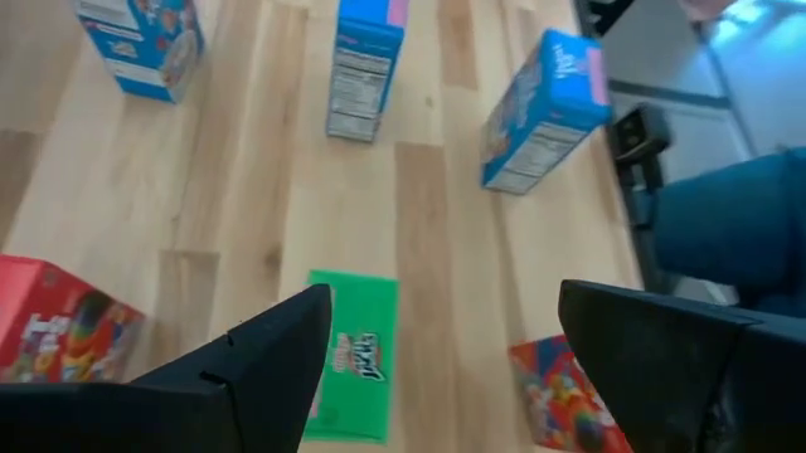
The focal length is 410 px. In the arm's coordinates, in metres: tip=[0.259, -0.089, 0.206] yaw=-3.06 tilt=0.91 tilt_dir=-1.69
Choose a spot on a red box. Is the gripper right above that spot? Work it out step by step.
Red box: pixel (572, 423)
Spot straight below the gripper: (384, 367)
Offset right in the picture ≈ 0.134 m
Offset up in the picture ≈ -0.015 m
Picture right, in the arm's axes = (cos(yaw), sin(yaw)) = (cos(-3.06), sin(-3.06)) = (-0.997, -0.082)
Picture up, in the arm's axes = (-sin(yaw), cos(yaw)) = (0.082, -0.997)
Move = offset right * picture right + offset up * picture up = 0.134 * (-0.997, -0.082) + (-0.015) * (0.082, -0.997) = (-0.135, 0.004) m
New position = tip + move = (0.259, -0.089) + (-0.135, 0.004) = (0.124, -0.085) m
Length of the move = sqrt((-0.135)^2 + 0.004^2) = 0.135 m
Lined up (within 0.02 m)? 0.135 >= 0.02, so no
